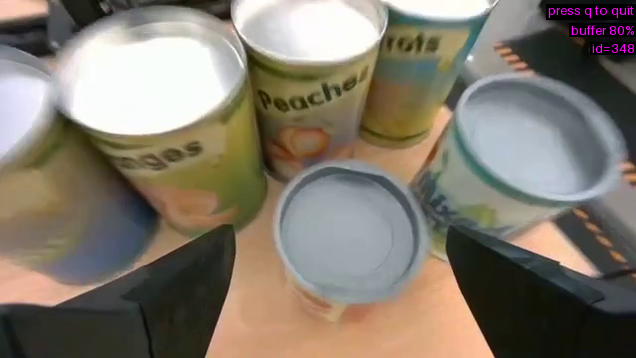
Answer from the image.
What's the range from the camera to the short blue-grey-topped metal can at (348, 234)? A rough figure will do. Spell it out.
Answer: fourteen centimetres
